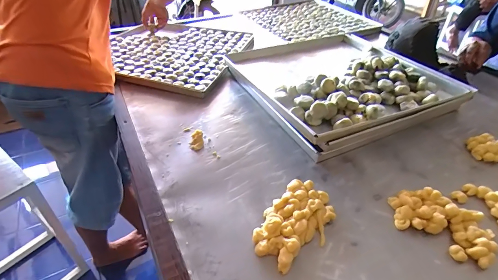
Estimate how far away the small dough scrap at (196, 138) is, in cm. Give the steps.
Edges: (196, 129), (196, 151)
Physical size ~ 5.3 cm
Size in pixels = 151 - 129 = 22 px
Focal length ~ 300 px
Depth = focal length * physical size / size in pixels = 300 * 5.3 / 22 = 72.3 cm
